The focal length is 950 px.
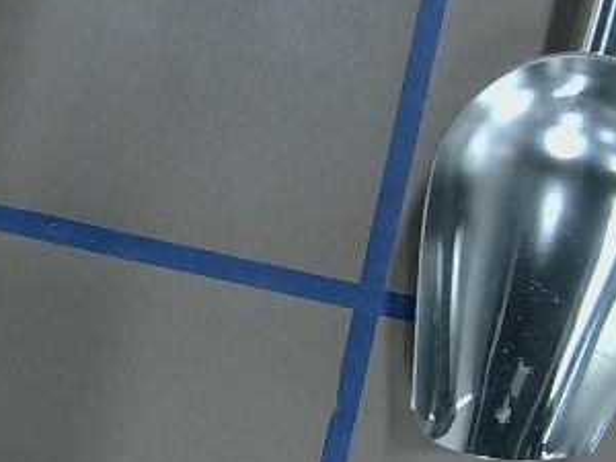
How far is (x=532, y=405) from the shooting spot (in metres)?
0.345

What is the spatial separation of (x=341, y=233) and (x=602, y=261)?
9.2 centimetres

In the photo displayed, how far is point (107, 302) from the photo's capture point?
1.150 feet

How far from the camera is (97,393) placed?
346mm

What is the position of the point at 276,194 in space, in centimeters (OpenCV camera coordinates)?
(-1.2, -1.4, 36.4)

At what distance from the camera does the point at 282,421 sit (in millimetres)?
355

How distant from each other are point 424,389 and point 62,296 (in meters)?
0.138

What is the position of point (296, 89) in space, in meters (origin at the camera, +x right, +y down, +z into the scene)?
(-0.005, -0.054, 0.370)

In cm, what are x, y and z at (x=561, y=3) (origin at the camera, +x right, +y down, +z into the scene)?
(9.7, -8.8, 38.8)

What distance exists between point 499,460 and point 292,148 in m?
0.142

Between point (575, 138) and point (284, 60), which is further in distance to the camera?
point (284, 60)

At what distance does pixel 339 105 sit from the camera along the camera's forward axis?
0.371m

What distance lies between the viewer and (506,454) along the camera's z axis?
34.8 cm

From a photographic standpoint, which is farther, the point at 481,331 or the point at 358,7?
the point at 358,7

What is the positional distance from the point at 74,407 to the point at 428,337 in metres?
0.133

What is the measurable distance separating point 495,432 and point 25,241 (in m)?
0.187

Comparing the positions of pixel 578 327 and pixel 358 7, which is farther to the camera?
pixel 358 7

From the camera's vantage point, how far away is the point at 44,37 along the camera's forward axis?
0.359 m

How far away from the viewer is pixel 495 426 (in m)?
0.347

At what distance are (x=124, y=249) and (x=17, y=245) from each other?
0.040 metres

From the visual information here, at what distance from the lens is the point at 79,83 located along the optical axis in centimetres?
35.8
